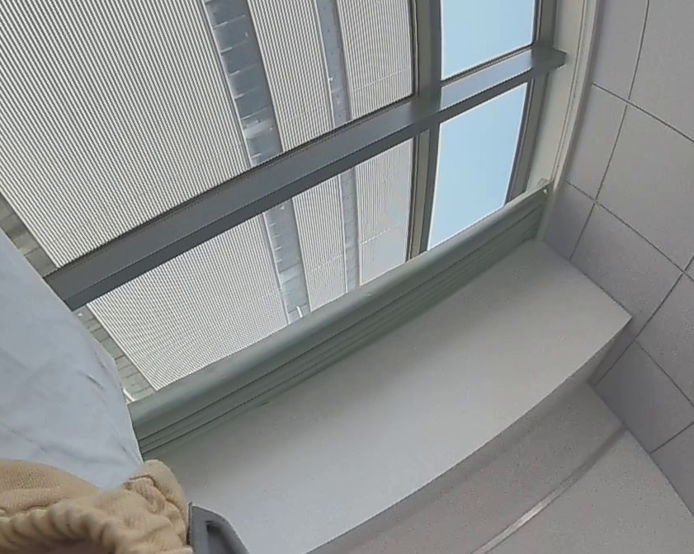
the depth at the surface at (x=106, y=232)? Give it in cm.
approximately 130.1 cm

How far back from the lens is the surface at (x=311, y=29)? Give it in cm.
approximately 135.5 cm

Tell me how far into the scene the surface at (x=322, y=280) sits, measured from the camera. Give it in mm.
approximately 2063 mm

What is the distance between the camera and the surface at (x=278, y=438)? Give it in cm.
approximately 206.7 cm

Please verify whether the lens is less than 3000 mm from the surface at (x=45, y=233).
yes

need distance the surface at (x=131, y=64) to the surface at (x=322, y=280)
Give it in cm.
approximately 129.3 cm

